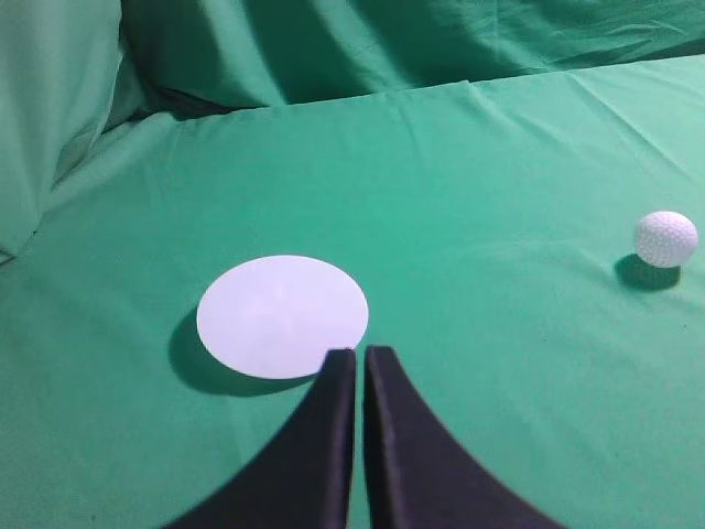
Q: What's the distance between point 461,452 and the round white plate at 282,315? In centimeters, please. Just the number.
A: 30.8
Q: Is point 318,39 set back farther from the camera than the round white plate at 282,315?
A: yes
Q: How far back from the lens is point 461,452? In centimeters, please. Just the number.
A: 7.9
Q: Tell me if point 657,375 is nearer to the camera than 24 cm.
A: no
Q: Which of point 530,121 or point 621,244 is the shorter distance from the camera?
A: point 621,244
Q: From the camera, how far is point 568,25? In centimeters, please. Just the number.
A: 73.0
Q: i need the depth for point 43,354
In centimeters, please. Just the number.
A: 37.7
